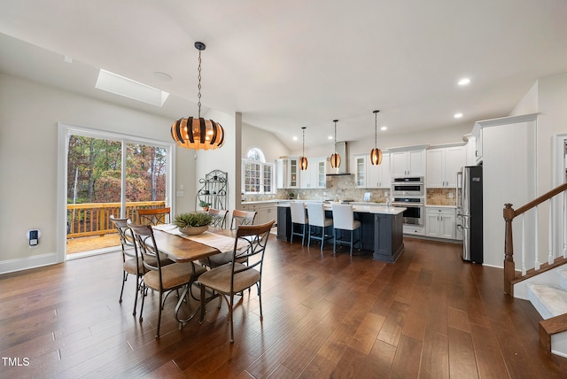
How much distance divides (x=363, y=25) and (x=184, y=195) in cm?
499

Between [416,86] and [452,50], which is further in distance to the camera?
[416,86]

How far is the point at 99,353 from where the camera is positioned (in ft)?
5.38

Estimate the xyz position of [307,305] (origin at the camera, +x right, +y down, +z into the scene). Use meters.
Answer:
(0.27, 1.29, 2.33)

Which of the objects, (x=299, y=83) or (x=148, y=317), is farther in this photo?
(x=299, y=83)

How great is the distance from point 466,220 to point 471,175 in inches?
31.6

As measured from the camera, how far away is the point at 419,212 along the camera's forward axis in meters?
5.29

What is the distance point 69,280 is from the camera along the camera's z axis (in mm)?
2943

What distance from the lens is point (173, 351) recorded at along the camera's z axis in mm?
1673

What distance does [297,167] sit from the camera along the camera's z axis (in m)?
7.55

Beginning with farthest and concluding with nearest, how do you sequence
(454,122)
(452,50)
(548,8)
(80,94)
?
1. (454,122)
2. (80,94)
3. (452,50)
4. (548,8)

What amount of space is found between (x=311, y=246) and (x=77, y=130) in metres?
5.07

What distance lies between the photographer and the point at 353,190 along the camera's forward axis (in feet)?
22.6

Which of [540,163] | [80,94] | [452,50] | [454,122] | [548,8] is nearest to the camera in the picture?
[548,8]

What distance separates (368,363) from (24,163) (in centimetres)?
532

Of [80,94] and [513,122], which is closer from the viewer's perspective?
[513,122]

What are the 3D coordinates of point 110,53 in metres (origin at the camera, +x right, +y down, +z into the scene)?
(-2.11, -1.66, 2.55)

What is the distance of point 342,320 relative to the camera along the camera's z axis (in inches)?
81.2

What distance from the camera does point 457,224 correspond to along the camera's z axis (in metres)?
4.77

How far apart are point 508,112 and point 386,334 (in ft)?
17.5

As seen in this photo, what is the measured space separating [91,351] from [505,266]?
173 inches

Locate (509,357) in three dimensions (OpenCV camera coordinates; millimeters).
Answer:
(1732, 1284, 1596)

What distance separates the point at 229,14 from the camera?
194cm
